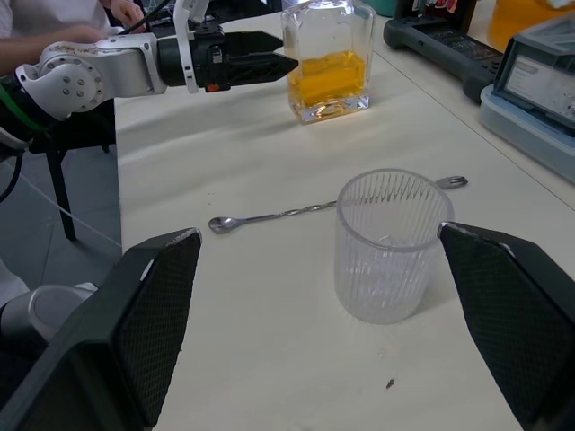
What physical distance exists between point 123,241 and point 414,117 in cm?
35.3

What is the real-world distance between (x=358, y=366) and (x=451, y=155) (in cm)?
25.1

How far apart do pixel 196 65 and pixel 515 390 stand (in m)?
0.37

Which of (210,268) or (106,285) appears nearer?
(106,285)

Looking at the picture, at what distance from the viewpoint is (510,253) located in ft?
0.24

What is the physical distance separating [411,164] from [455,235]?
29.5cm

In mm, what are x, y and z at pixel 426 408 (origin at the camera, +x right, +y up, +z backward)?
(86, -124, -220)

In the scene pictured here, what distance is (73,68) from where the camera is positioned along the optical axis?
1.080ft

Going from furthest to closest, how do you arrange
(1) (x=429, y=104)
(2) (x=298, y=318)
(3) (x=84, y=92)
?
(1) (x=429, y=104) > (3) (x=84, y=92) > (2) (x=298, y=318)

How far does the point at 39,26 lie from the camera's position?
924 millimetres

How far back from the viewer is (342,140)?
408 millimetres

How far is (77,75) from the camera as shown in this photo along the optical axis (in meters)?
0.33

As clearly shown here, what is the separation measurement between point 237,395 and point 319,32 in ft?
1.14

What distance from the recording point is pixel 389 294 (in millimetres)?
229

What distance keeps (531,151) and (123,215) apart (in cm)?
41.1

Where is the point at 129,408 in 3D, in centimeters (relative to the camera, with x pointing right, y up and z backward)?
(-2.9, -3.5, -6.3)

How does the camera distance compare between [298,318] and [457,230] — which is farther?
[298,318]

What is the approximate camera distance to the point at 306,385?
0.23 metres

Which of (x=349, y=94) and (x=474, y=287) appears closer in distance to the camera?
(x=474, y=287)

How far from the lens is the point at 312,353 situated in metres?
0.25

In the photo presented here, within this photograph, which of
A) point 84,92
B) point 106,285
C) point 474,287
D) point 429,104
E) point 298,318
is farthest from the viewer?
point 429,104

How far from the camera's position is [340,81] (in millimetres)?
408

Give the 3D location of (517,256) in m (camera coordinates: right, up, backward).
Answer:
(0.047, -0.009, -0.072)
